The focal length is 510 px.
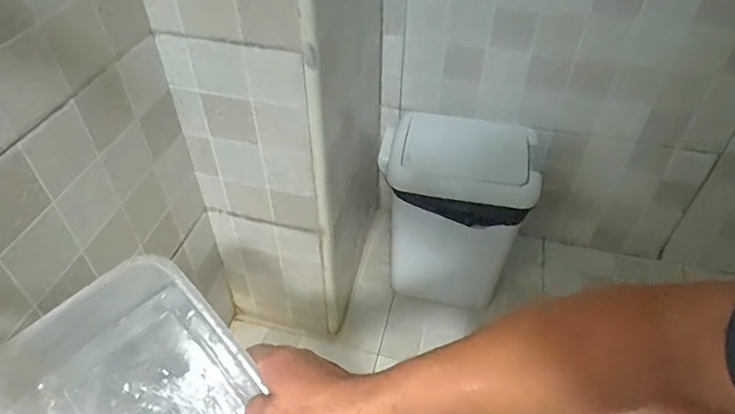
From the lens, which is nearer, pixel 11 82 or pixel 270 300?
pixel 11 82

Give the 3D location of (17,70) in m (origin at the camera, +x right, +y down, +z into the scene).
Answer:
(-0.307, -0.120, 0.448)

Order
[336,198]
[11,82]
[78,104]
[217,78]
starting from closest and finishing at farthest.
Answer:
1. [11,82]
2. [78,104]
3. [217,78]
4. [336,198]

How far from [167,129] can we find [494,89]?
2.040 feet

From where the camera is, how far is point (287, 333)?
1.035m

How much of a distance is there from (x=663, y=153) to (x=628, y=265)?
0.891ft

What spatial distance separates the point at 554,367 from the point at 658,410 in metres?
0.086

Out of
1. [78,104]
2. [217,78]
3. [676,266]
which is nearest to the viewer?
[78,104]

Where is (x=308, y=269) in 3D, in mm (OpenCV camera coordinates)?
(-100, 106, 865)

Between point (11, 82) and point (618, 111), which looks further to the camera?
point (618, 111)

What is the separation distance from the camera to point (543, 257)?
120.4 cm

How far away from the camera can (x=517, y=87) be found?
1.018m

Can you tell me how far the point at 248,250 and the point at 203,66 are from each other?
1.147 feet

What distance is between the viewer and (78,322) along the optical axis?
1.694 feet

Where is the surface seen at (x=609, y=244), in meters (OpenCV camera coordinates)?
(0.608, 0.094, 1.284)

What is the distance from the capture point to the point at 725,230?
3.629 feet

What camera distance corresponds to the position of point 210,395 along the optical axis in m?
0.526

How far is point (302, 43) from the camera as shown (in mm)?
576

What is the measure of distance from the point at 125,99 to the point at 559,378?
0.531 metres

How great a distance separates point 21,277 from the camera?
1.618 ft

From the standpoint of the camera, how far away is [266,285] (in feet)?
3.083

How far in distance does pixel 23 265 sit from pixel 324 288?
0.477 metres
